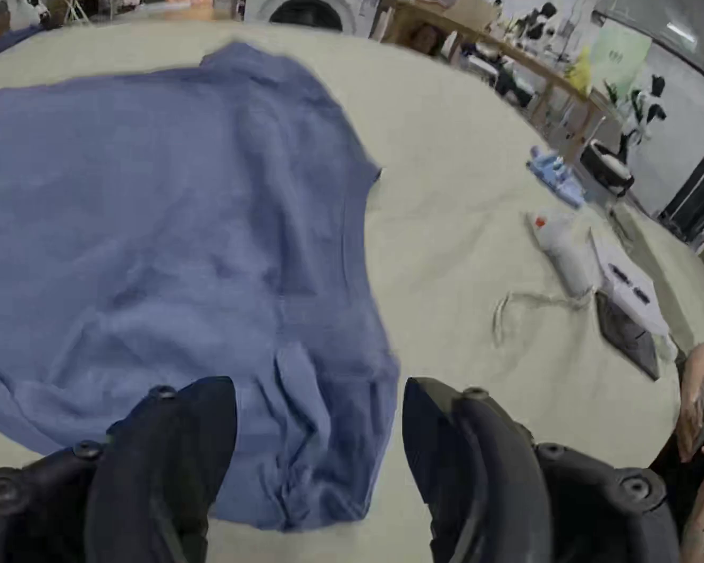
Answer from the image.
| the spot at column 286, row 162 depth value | 25.8 cm. |
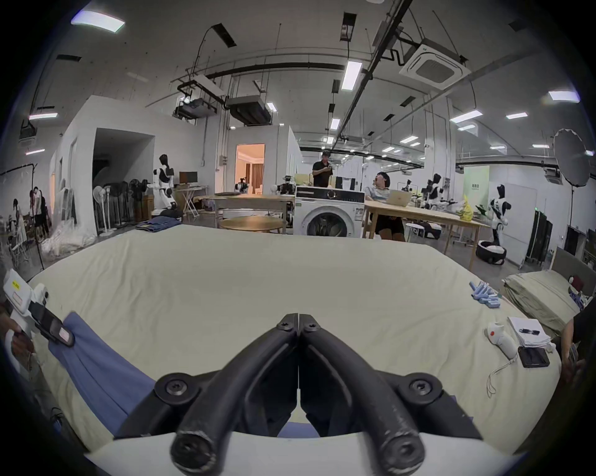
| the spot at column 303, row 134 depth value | 769.5 cm. |
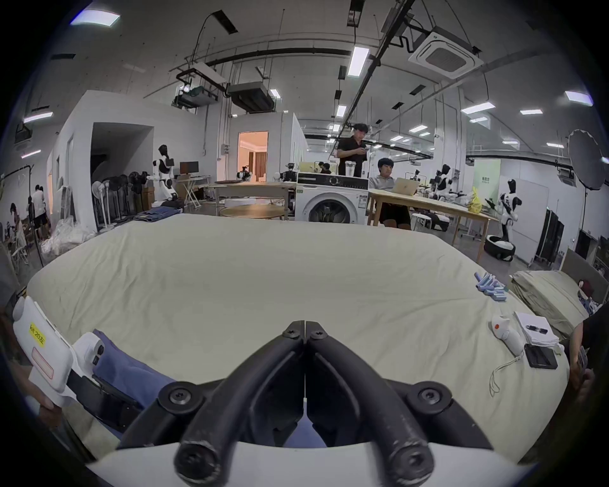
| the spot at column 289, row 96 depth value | 651.3 cm. |
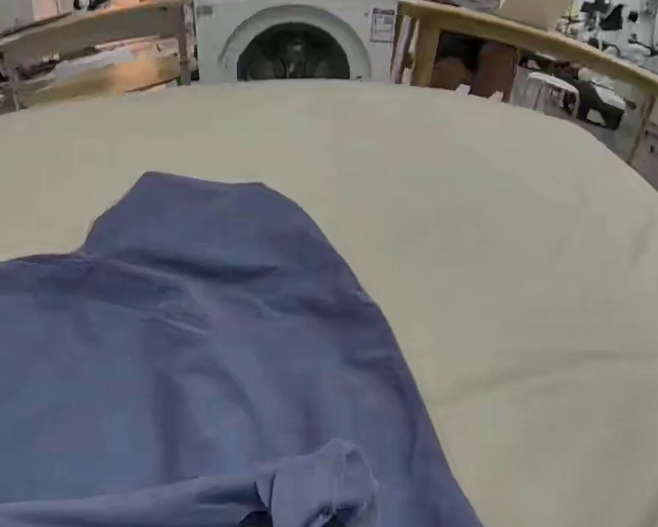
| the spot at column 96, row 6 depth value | 255.4 cm. |
